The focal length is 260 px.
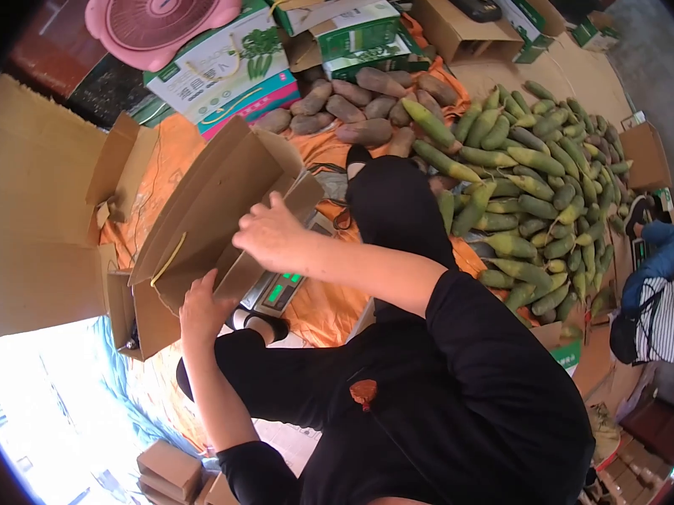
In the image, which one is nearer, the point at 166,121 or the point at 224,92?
the point at 224,92

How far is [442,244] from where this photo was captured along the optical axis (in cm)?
37.3

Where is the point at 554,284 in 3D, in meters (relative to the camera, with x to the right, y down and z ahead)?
(0.668, 0.102, 0.585)

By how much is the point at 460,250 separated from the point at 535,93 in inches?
31.10

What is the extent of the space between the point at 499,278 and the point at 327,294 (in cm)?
54.5

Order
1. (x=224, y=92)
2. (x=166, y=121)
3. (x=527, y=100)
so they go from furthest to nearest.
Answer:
(x=166, y=121)
(x=527, y=100)
(x=224, y=92)

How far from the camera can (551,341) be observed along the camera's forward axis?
27.11 inches

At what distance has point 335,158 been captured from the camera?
767 millimetres

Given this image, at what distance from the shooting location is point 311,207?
492 millimetres

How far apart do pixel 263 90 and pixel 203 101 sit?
0.189 meters

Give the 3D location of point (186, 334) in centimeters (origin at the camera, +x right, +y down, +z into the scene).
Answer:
(-21.1, 11.4, 30.4)

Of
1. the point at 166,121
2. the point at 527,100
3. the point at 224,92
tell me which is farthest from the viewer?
the point at 166,121

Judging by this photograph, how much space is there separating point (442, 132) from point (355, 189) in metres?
0.450

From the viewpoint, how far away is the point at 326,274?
0.969ft

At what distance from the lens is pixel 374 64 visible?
657 millimetres

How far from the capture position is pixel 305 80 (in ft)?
2.277

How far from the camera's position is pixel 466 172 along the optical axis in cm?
63.3

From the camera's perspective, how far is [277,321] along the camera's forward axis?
76.0cm

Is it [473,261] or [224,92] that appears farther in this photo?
[473,261]

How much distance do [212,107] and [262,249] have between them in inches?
24.80

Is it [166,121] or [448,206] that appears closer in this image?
[448,206]

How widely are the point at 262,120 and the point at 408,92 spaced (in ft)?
1.602

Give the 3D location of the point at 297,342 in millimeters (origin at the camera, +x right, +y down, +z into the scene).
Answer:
(-131, 290, 795)
